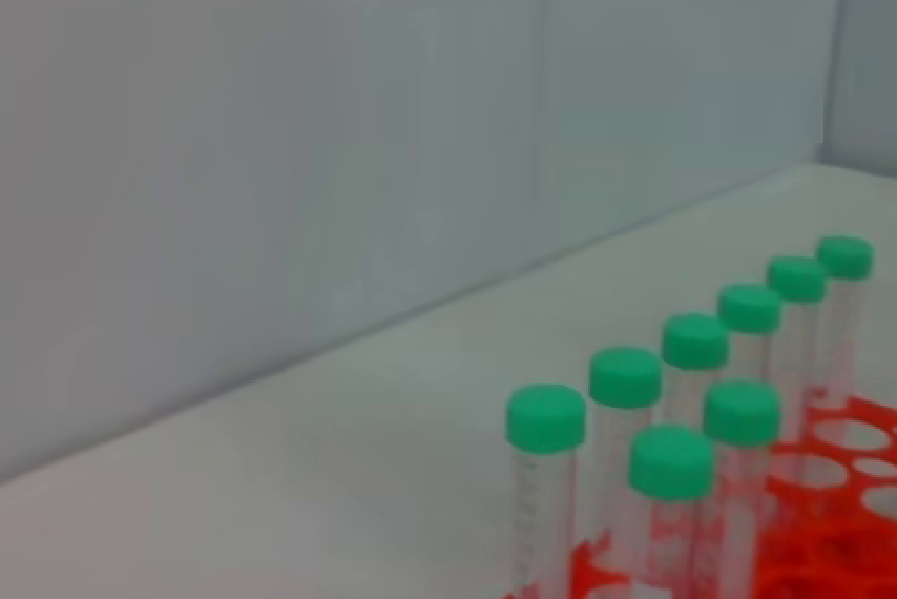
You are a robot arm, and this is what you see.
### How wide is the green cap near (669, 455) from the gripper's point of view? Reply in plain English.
A gripper closing on the green cap near (669, 455) needs an opening of about 0.8 in.

